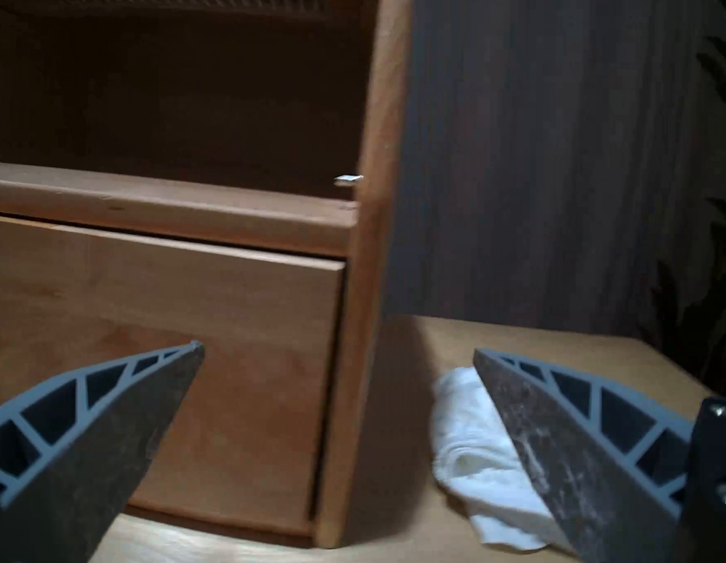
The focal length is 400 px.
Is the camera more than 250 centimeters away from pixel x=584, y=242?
no

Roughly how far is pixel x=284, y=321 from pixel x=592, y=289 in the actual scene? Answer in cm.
113.3 centimeters or so.

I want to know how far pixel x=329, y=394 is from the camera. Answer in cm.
I'd estimate 18.6 centimeters.

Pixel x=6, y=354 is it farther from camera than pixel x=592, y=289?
no

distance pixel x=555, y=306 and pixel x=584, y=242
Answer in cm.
I'd say 18.9 centimeters.

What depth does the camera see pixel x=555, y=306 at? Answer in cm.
109.2 centimeters, roughly.

